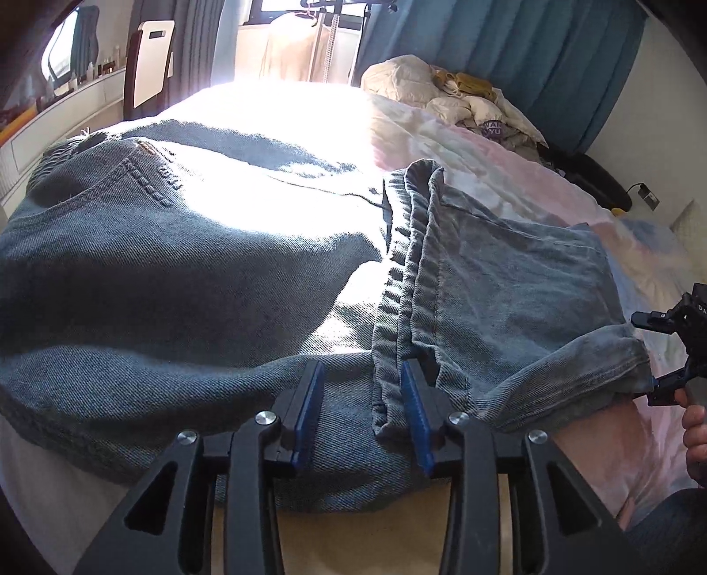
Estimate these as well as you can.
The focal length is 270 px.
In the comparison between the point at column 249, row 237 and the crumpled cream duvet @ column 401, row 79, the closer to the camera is the point at column 249, row 237.
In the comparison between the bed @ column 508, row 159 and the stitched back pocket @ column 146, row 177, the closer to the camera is the stitched back pocket.
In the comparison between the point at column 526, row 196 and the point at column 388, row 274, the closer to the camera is the point at column 388, row 274.
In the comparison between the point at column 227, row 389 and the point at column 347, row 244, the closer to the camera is the point at column 227, row 389.
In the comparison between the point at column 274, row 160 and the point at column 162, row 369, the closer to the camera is the point at column 162, row 369.
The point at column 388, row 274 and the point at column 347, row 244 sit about 0.032 metres from each other.
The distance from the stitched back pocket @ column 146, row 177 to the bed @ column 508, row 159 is 0.622 metres.
